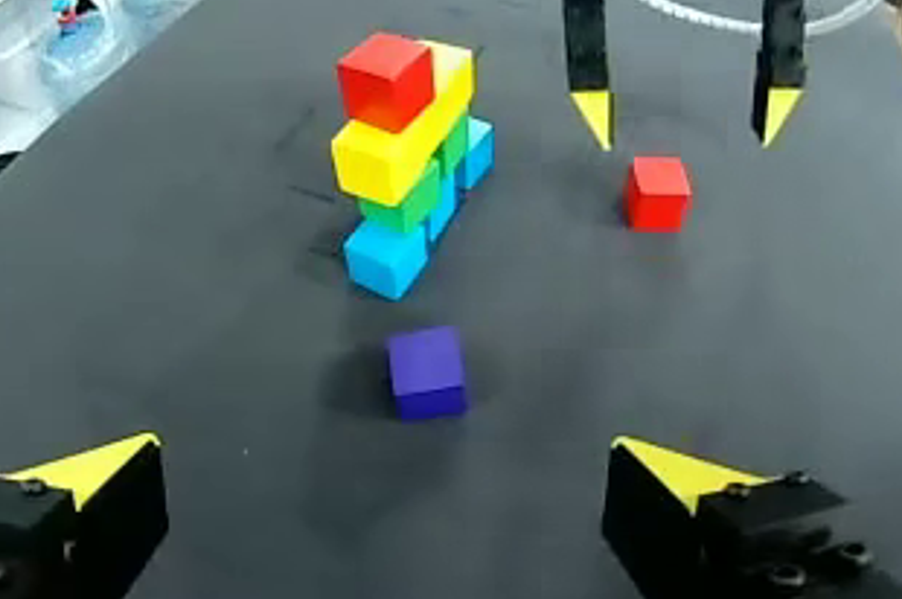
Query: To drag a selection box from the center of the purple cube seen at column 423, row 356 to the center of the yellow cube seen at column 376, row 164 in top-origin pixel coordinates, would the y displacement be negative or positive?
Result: Negative.
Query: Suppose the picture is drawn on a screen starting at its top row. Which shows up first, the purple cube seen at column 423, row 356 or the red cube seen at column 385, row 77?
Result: The red cube.
